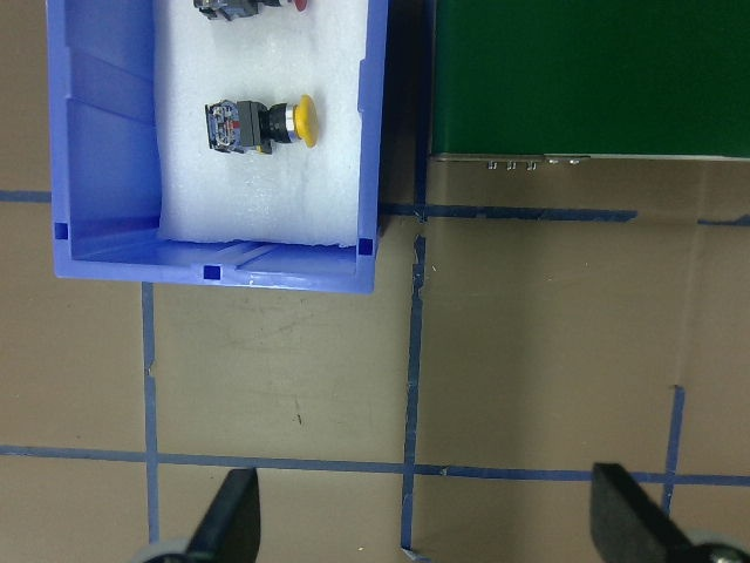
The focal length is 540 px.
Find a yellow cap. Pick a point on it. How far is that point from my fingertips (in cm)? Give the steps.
Where the fingertips would meet: at (420, 478), depth ≈ 16.0 cm
Yellow cap: at (306, 116), depth ≈ 40.3 cm
Ahead = object depth - fingertip depth = 40.3 - 16.0 = 24.3 cm
Right of the fingertips ≈ -6.6 cm
Down from the fingertips ≈ -18.1 cm
Total distance = √(ahead² + right² + down²) = √(24.3² + (-6.6)² + (-18.1)²) = 31.0 cm
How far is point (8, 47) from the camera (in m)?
0.453
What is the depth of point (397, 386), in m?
0.493
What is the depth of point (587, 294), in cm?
47.6
